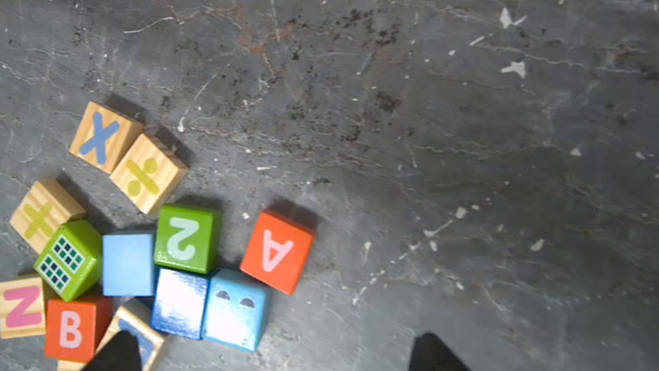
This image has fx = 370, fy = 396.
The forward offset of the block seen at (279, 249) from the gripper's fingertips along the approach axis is 8.1 cm.
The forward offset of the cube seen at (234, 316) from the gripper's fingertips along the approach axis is 6.5 cm.
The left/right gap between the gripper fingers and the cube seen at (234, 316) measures 2.4 cm to the left.
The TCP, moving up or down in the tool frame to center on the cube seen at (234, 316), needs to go 7.0 cm down.
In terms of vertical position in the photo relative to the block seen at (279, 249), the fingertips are further down.
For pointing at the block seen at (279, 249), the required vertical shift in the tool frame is down.
